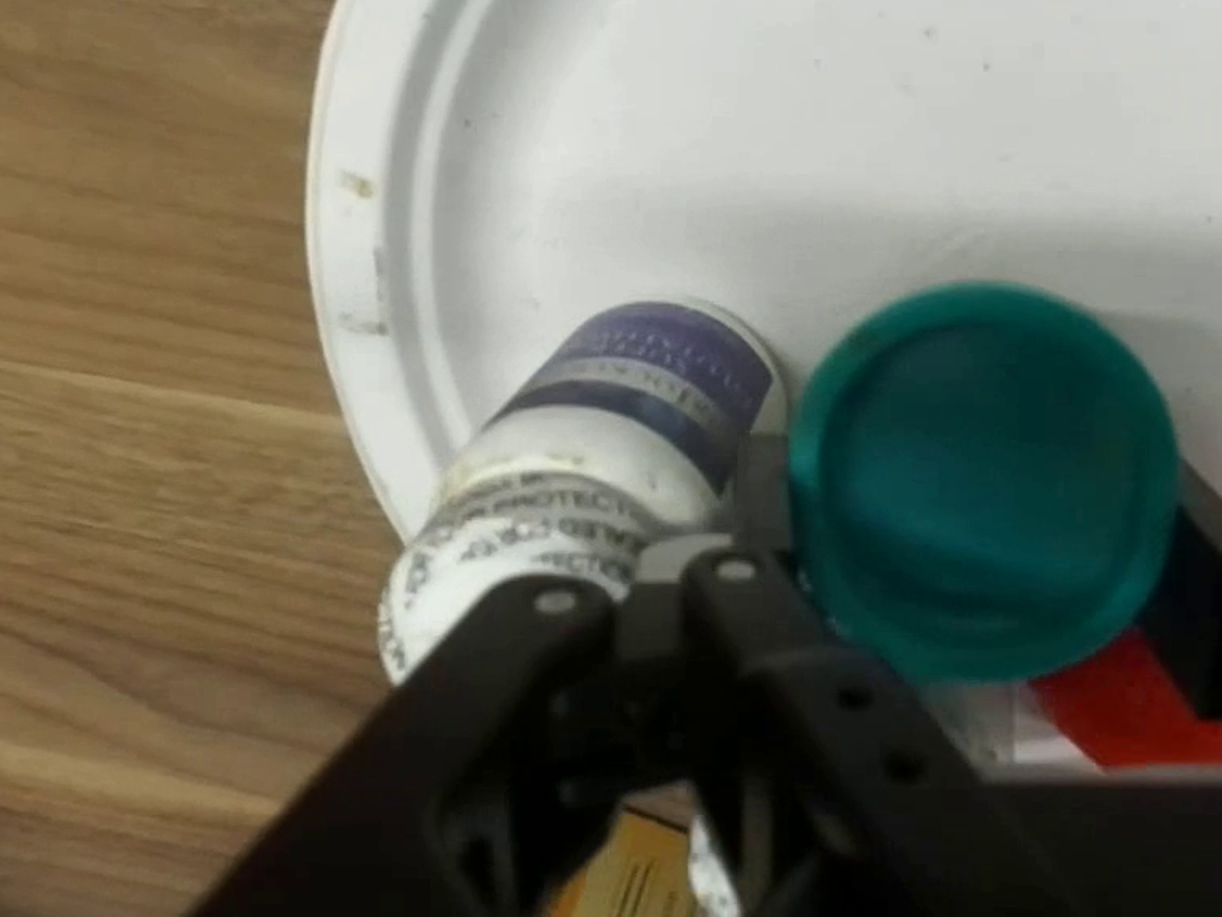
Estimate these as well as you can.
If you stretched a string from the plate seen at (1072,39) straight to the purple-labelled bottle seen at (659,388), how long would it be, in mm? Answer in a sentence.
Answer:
They're about 89mm apart.
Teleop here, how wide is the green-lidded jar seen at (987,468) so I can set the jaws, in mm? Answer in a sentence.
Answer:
I'd put it at 49mm.
